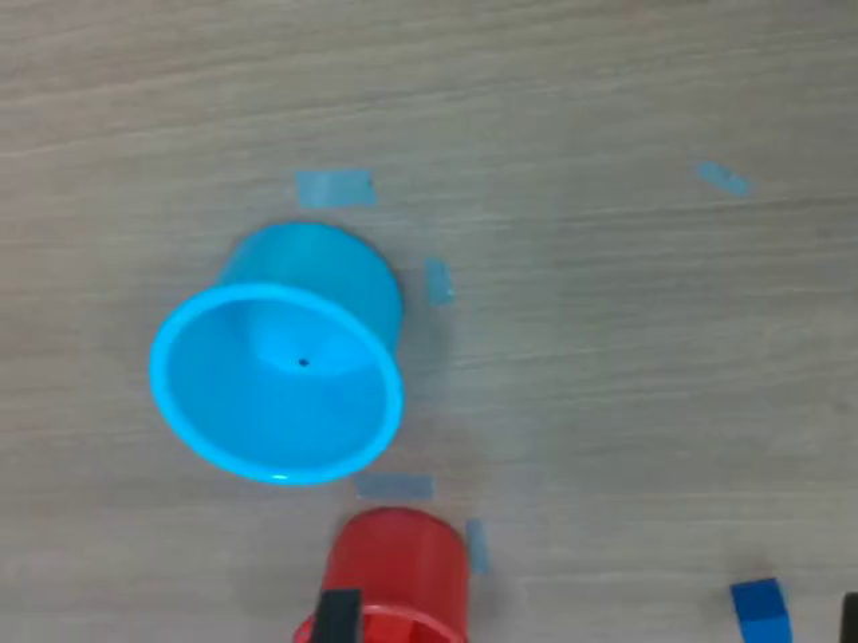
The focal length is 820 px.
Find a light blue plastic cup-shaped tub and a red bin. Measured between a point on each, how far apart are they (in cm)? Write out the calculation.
Light blue plastic cup-shaped tub: at (275, 378), depth ≈ 39.3 cm
Red bin: at (397, 555), depth ≈ 42.4 cm
Difference in the image plane ≈ 11.0 cm
Depth difference = 42.4 - 39.3 = 3.1 cm
Straight-line distance = √(difference in the image plane² + depth difference²) = √(11.0² + 3.1²) = 11.4 cm
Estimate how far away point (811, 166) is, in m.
0.330
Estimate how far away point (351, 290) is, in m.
0.321
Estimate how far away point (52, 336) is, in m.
0.409
